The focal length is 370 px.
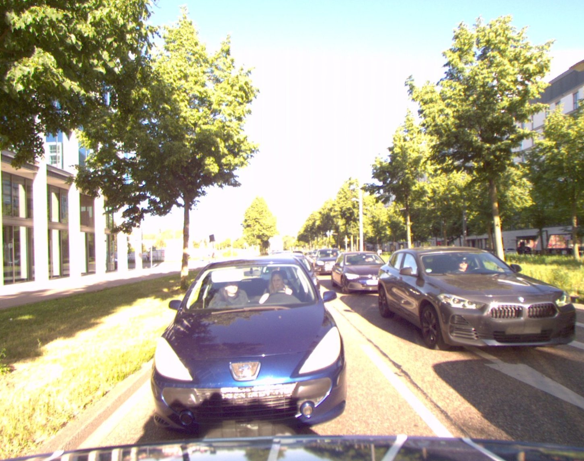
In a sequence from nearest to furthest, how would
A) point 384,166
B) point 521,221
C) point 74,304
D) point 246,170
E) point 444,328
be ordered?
point 444,328 → point 74,304 → point 246,170 → point 384,166 → point 521,221

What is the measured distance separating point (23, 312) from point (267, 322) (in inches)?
391

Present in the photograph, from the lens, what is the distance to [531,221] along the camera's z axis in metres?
44.8

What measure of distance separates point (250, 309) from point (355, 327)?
121 inches

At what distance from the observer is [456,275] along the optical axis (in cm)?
690

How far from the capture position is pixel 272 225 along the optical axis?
174 ft

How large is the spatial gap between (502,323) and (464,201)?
39406 mm

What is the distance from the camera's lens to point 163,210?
53.5 ft

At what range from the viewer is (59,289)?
17.4 metres

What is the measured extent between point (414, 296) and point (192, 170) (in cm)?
1071

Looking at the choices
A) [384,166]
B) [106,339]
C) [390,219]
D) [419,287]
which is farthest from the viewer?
[390,219]

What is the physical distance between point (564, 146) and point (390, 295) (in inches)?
958

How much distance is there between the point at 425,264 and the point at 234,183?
12.3 metres

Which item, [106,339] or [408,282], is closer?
[408,282]

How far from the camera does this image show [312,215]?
74268 mm

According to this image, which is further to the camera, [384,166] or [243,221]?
[243,221]

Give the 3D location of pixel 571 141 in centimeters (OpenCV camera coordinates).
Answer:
(1796, -568, 2464)

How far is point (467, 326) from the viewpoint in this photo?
15.5ft

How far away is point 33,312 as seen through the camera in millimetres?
10150

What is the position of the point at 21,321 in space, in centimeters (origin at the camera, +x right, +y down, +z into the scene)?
(-666, 223, 863)

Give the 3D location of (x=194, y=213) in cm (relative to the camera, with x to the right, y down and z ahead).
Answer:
(-393, -68, 1456)

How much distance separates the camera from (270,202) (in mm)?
65781

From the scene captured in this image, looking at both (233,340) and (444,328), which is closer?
(233,340)
